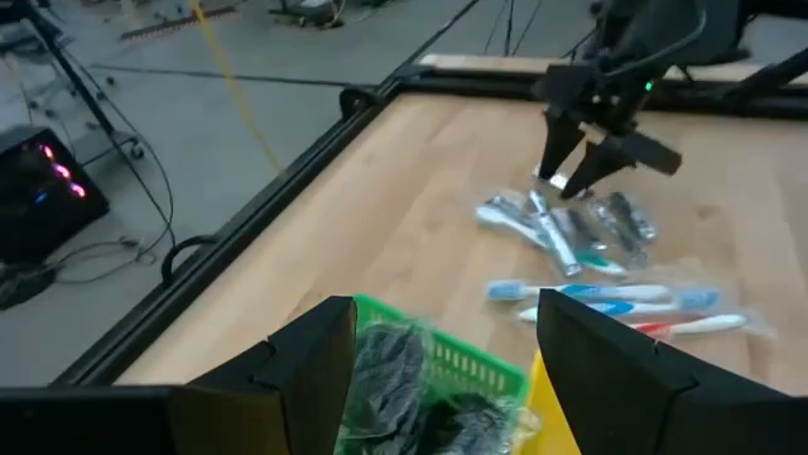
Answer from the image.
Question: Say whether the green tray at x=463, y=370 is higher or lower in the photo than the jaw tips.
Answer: lower

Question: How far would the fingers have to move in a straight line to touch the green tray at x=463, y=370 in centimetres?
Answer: 20.2

